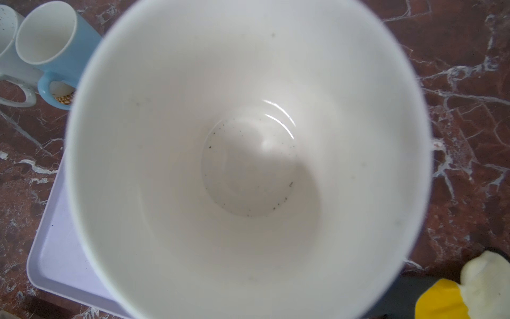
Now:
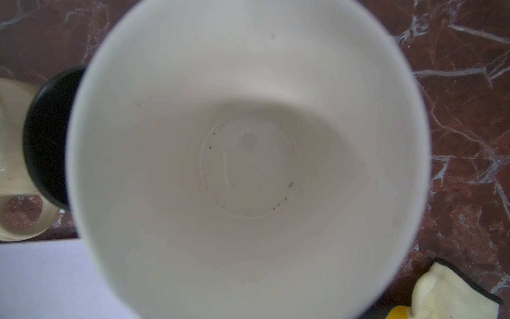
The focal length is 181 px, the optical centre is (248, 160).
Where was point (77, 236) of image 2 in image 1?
hidden
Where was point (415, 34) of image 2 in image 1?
[486, 69]
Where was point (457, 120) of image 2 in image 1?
out of view
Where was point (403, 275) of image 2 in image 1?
[452, 259]
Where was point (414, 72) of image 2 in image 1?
[481, 97]
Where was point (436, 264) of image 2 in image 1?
[487, 252]
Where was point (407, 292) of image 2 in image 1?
[454, 275]
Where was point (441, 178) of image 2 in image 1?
[497, 184]
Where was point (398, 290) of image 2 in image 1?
[445, 270]
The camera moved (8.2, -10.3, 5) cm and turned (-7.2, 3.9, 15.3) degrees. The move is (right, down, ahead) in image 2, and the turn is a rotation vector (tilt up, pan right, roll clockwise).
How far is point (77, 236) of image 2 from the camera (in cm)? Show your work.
Same point in image 1: hidden, so can't triangulate
Depth by eye ≈ 23.0 cm
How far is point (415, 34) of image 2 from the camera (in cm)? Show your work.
Same point in image 1: (486, 69)
Lens distortion: small, but non-square pixels can throw off triangulation
Depth by eye ≈ 20.6 cm
